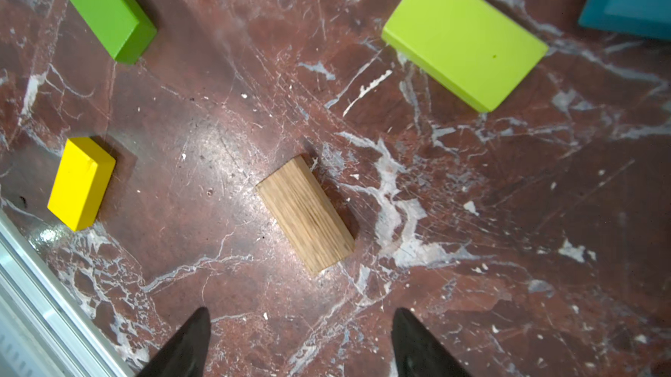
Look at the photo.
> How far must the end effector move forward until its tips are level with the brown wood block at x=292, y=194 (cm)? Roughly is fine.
6 centimetres.
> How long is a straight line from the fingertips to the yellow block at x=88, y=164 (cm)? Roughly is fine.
18 centimetres.
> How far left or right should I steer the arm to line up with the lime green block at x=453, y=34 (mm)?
66 millimetres right.
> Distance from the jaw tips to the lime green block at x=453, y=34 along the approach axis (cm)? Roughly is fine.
6 centimetres.
